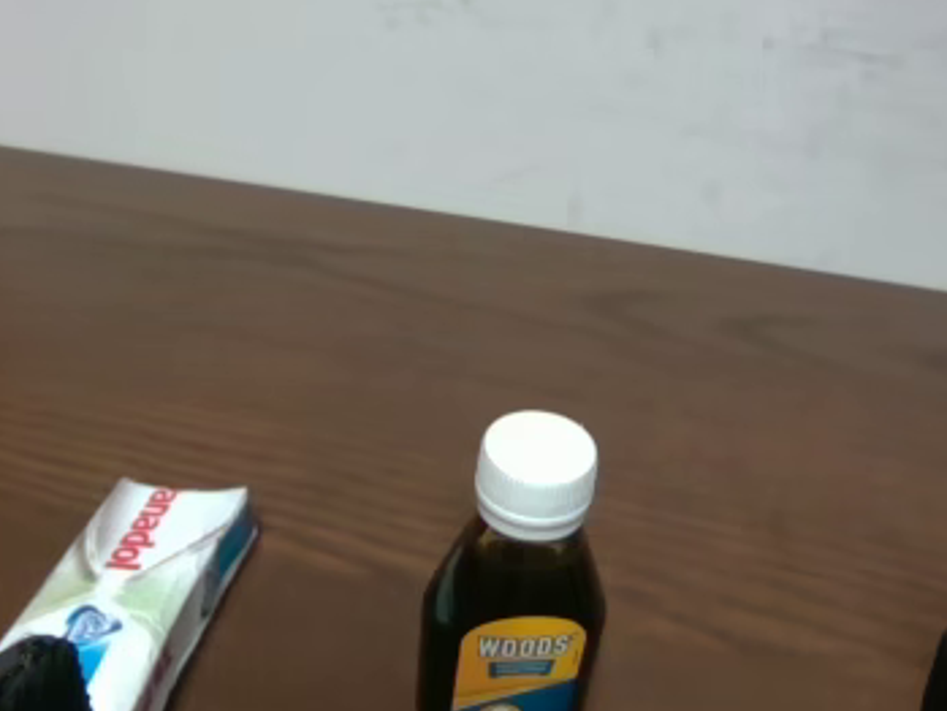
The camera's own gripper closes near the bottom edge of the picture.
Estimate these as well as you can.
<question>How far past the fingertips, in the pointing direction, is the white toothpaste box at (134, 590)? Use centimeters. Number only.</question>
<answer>14.3</answer>
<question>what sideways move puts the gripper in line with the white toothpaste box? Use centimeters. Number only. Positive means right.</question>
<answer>-11.0</answer>
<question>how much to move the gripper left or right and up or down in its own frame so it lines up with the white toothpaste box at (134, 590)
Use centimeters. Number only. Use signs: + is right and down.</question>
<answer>[-11.0, 11.0]</answer>
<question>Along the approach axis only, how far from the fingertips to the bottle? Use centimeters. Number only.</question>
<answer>10.9</answer>
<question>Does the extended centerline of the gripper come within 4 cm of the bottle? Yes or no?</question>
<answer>no</answer>
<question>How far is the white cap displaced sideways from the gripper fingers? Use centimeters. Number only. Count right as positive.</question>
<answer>1.3</answer>
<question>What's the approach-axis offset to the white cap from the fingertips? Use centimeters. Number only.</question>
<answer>11.9</answer>
